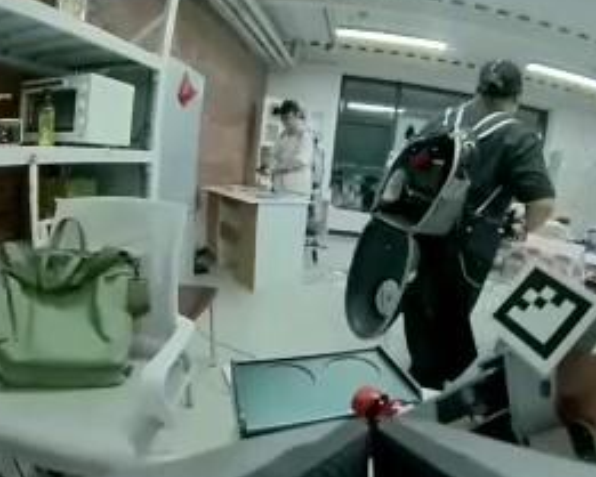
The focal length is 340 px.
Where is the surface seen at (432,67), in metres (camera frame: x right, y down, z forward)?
(1.705, -2.313, 4.092)

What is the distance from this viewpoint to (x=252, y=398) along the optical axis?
0.416m

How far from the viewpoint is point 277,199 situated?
8.697ft

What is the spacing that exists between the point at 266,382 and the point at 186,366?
0.687m

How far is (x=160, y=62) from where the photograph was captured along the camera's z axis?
1463 millimetres

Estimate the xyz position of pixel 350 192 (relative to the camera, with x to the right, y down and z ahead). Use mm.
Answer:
(713, -639, 4715)

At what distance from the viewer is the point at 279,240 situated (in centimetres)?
274.3

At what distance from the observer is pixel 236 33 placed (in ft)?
12.013

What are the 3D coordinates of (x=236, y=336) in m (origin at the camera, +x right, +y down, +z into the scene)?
(-0.377, 0.580, 2.033)

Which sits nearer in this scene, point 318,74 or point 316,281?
point 316,281

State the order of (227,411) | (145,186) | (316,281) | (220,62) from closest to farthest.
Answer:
(227,411) → (145,186) → (316,281) → (220,62)

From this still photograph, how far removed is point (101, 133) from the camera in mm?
1247

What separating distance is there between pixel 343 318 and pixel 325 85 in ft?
11.274

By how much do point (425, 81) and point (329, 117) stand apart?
1384 mm

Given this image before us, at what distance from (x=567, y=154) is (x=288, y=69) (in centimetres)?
407.6

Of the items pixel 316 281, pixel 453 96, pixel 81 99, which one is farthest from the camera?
pixel 453 96

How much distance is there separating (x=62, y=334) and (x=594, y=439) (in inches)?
41.44

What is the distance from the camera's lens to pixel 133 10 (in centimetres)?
203.0

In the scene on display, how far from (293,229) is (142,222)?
6.002ft

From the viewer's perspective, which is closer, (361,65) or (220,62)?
(220,62)

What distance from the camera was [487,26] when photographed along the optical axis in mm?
2807

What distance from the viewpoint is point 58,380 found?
770 millimetres

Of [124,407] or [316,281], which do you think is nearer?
[124,407]
